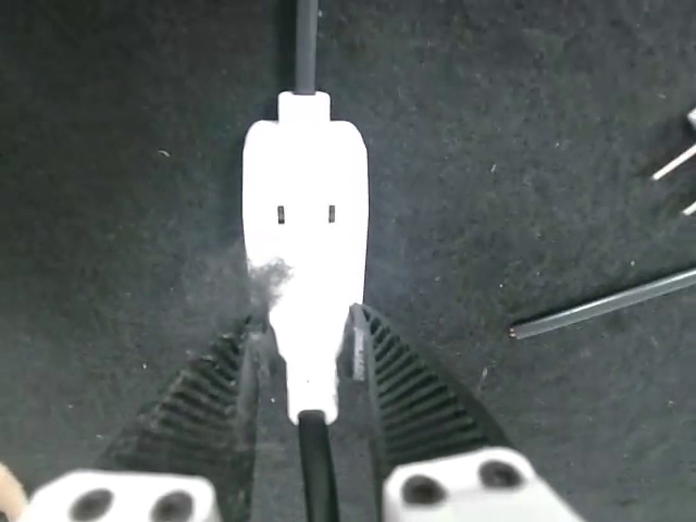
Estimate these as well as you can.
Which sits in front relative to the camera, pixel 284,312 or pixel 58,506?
pixel 58,506
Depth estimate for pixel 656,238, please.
~0.140 meters
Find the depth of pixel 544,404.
~0.168 meters
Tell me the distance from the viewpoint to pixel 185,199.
~0.131 meters
